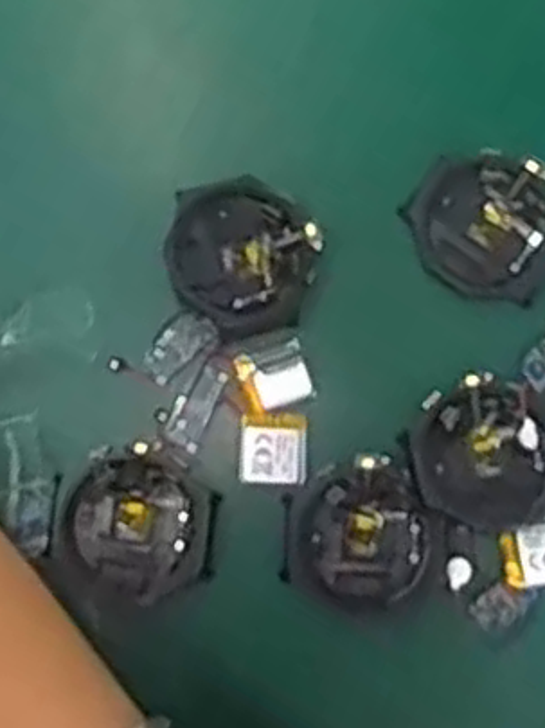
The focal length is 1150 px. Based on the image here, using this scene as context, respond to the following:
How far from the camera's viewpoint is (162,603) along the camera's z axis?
1.244ft

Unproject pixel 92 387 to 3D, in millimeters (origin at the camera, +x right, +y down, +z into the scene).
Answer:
(-61, 7, 388)

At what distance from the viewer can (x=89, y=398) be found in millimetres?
387

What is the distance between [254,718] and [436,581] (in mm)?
72

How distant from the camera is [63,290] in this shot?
0.39 m

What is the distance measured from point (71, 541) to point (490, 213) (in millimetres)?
180

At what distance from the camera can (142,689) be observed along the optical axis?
37.6 centimetres

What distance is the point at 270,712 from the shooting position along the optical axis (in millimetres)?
375

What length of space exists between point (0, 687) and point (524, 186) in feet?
0.76

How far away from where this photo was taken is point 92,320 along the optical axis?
39.0cm

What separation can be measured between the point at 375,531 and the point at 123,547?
8.3 cm

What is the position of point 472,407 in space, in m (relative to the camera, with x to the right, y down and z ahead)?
(0.066, 0.014, 0.385)

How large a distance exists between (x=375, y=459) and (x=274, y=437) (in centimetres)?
3.4

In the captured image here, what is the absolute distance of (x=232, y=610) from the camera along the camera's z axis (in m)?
0.38

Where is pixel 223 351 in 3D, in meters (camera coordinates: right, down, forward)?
(-0.017, -0.005, 0.388)

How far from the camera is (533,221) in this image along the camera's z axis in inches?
15.39

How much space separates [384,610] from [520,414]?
0.255 ft

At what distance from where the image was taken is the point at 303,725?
1.228 feet
